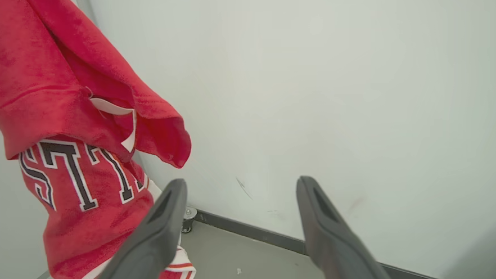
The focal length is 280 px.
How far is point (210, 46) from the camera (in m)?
0.548
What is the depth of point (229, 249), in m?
0.775
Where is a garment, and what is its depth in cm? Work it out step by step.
Position in the image: (77, 112)
Opposite edges: (6, 154), (160, 98)
Apparent size = √((160 − 6)² + (154 − 98)²) = 164 px
Actual size ≈ 11.5 cm
Depth = focal length × actual size / apparent size = 280 × 11.5 / 164 = 19.6 cm
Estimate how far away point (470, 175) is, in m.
0.429
